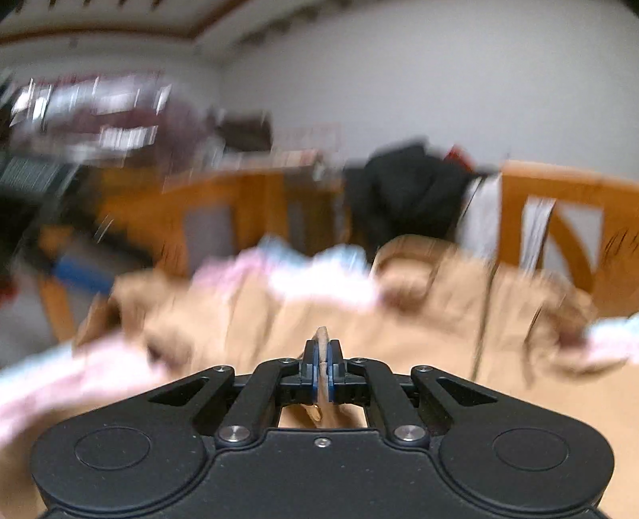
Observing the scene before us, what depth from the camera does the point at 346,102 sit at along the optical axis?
2.268 metres

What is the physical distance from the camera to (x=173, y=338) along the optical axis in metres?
0.279

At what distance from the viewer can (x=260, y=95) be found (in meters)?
2.837

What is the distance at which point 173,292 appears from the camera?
44.6 centimetres

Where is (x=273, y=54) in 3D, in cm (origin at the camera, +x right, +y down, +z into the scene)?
(-49.0, -220.5, 262.9)

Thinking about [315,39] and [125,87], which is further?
[315,39]

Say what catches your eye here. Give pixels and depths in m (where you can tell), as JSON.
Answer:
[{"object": "jacket", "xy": [399, 320], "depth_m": 0.356}, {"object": "tan sleeve cuff", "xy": [321, 336]}]

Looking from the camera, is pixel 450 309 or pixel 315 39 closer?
pixel 450 309

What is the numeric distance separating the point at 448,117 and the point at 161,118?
1958 millimetres

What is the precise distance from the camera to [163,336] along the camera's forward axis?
278 millimetres

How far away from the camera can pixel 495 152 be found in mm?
1648

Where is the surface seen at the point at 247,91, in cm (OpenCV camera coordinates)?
(-81.3, -191.0, 293.7)

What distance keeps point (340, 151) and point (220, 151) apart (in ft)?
6.551

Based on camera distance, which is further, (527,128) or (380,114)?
(380,114)

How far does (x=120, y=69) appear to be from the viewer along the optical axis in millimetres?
2187

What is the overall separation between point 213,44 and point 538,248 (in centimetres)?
382.0

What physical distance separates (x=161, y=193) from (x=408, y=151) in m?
0.646

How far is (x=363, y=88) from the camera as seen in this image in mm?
2139
